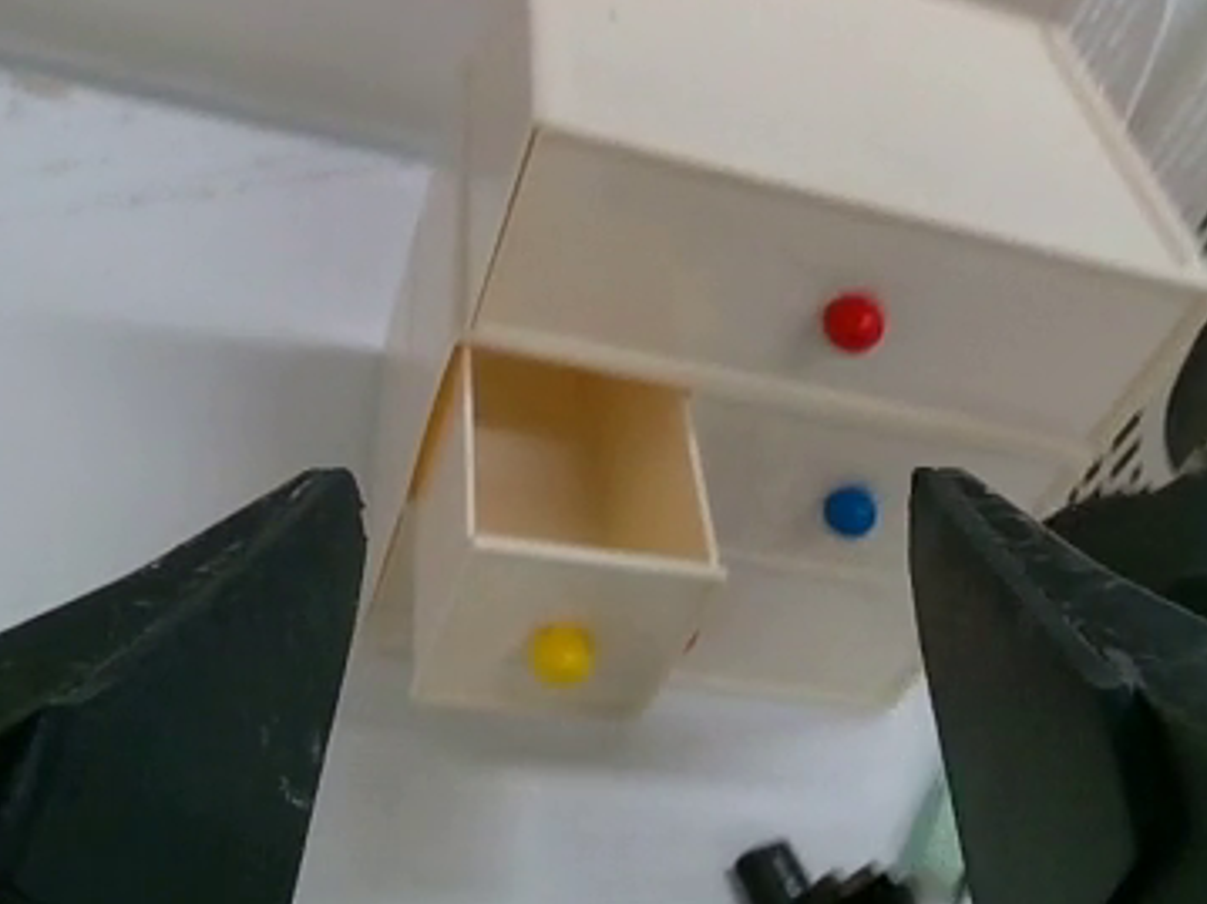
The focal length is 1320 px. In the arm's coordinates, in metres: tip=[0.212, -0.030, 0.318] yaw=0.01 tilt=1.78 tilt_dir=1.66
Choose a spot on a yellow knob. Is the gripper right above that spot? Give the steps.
Yellow knob: at (563, 653)
Going straight down, the gripper lands: below the picture
Offset right in the picture ≈ 0.039 m
Offset up in the picture ≈ 0.133 m
Picture right, in the arm's axes = (cos(yaw), sin(yaw)) = (cos(0.01), sin(0.01)) = (1.000, 0.010)
Picture up, in the arm's axes = (-sin(yaw), cos(yaw)) = (-0.010, 1.000)
Move = offset right × picture right + offset up × picture up = 0.039 × (1.000, 0.010) + 0.133 × (-0.010, 1.000) = (0.038, 0.133) m
New position = tip + move = (0.212, -0.030) + (0.038, 0.133) = (0.250, 0.103) m
Length of the move = √(0.038² + 0.133²) = 0.138 m
Lined up (within 0.02 m)? 0.138 ≥ 0.02, so no
